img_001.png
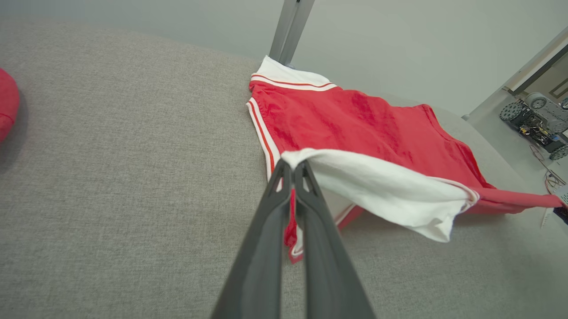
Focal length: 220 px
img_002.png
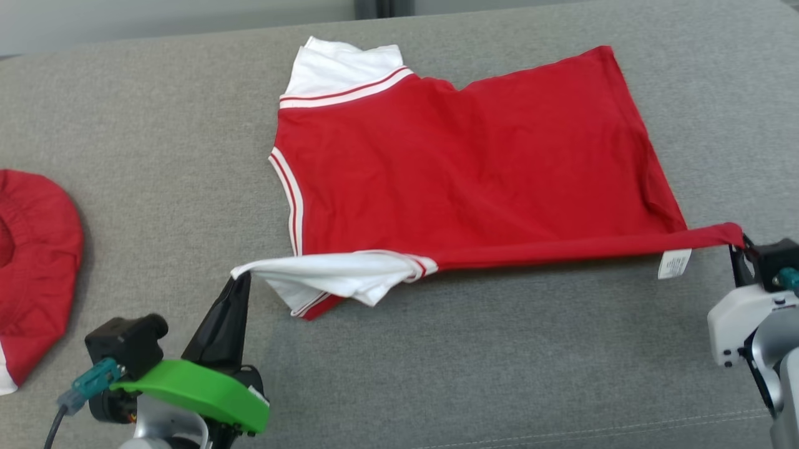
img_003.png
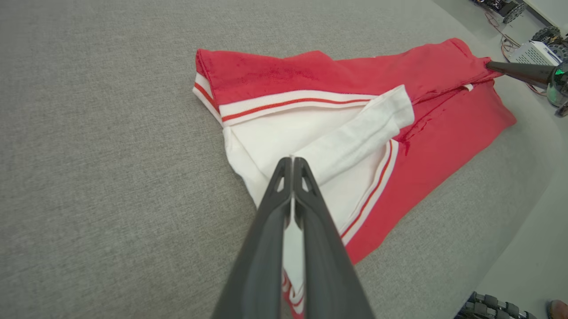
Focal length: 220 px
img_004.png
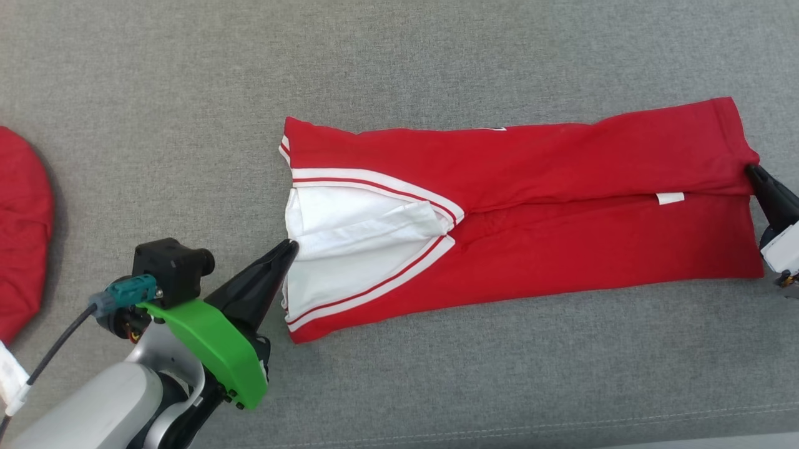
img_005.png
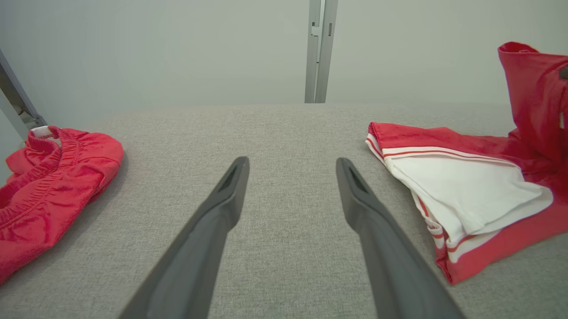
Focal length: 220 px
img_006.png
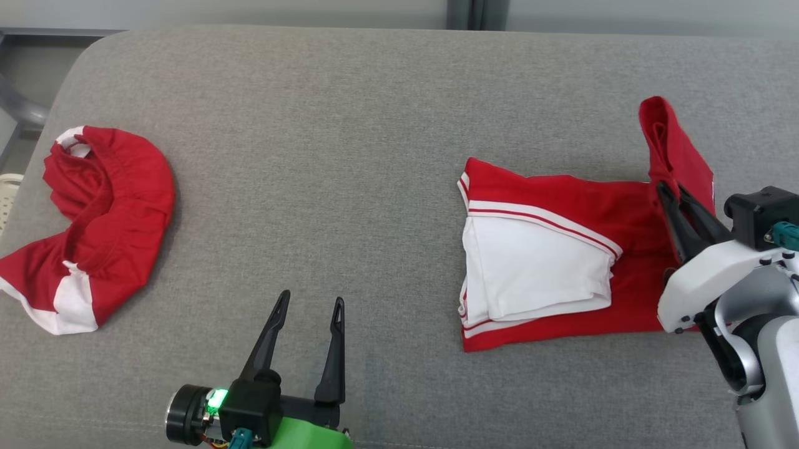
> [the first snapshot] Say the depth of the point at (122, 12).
Roughly 21.4 inches from the viewpoint.
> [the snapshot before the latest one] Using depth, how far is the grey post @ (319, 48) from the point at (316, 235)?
25.1 inches
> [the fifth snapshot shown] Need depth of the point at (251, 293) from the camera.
The point at (251, 293) sits about 6.6 inches away.
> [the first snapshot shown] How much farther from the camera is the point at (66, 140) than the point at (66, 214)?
The gap is 1.3 inches.
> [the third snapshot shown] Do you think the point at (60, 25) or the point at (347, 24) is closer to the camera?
The point at (60, 25) is nearer the lens.
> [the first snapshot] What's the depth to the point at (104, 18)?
The depth is 21.5 inches.
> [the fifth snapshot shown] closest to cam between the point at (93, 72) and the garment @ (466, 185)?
Looks like the garment @ (466, 185).
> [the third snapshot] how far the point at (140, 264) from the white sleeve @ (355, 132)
roughly 6.3 inches
